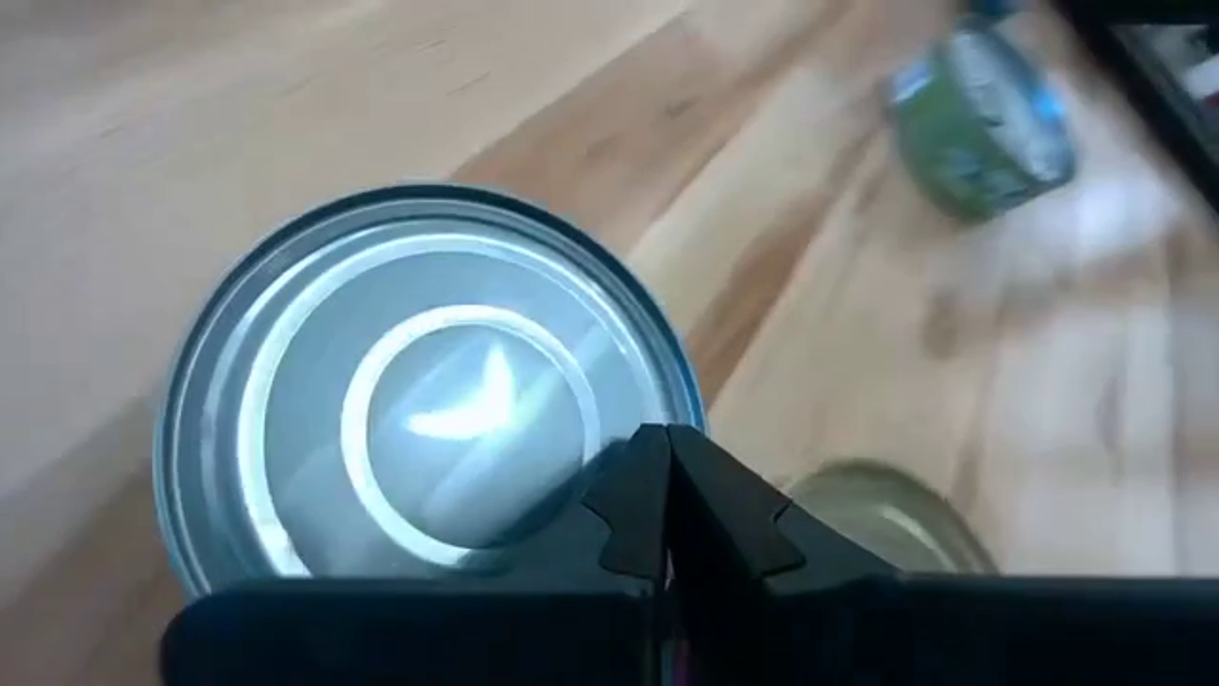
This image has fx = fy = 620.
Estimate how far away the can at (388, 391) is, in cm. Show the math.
Physical size ~ 8.3 cm
Edges: (161, 521), (616, 261)
Size in the image = sqrt((616 - 161)**2 + (521 - 261)**2) = 524 px
Distance = focal length * physical size / size in the image = 620 * 8.3 / 524 = 9.8 cm
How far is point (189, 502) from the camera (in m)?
0.086
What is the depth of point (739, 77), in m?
0.209
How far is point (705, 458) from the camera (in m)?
0.089
